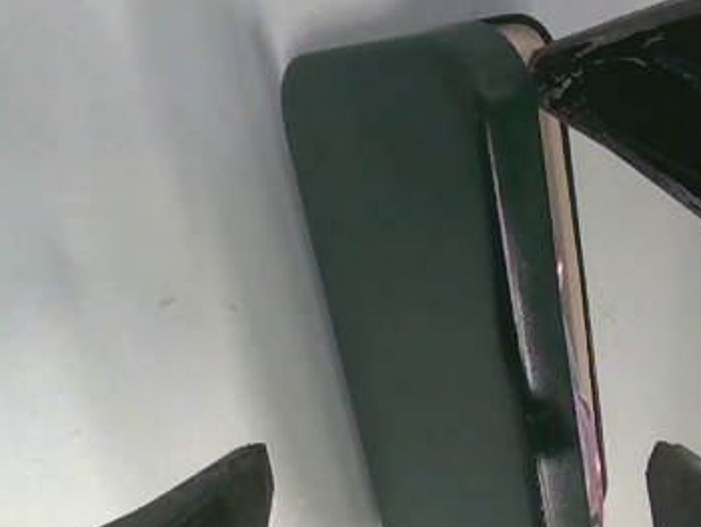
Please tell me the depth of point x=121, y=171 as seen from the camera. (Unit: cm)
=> It's about 18.8 cm away.
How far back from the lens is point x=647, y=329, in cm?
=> Approximately 26.8 cm.
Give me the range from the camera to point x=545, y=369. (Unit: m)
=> Looks like 0.143 m.
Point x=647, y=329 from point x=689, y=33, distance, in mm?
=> Looks like 128 mm.
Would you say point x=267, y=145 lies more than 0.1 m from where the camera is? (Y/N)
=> Y
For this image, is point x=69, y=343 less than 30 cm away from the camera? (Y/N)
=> Y
